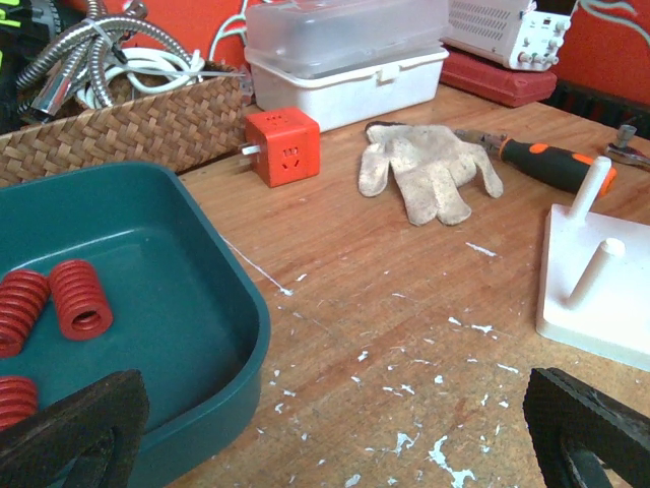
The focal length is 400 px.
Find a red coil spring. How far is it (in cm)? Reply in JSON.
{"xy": [23, 287], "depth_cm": 25.9}
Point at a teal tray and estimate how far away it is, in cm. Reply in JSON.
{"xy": [193, 322], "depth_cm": 27.2}
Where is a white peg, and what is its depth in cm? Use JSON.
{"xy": [610, 251], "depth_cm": 23.0}
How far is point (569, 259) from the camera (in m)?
0.312
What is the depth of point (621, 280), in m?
0.295
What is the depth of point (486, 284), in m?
0.311
